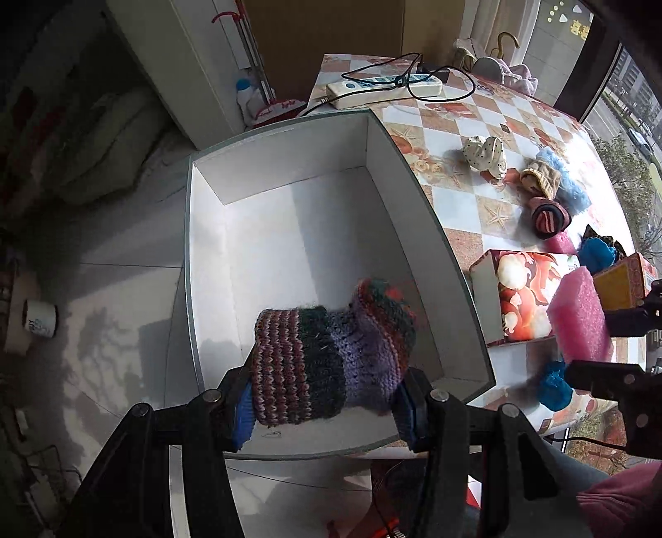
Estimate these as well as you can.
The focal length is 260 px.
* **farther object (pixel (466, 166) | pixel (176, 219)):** Pixel (176, 219).
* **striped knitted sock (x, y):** (327, 356)
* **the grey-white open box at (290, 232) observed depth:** 29.5 centimetres.
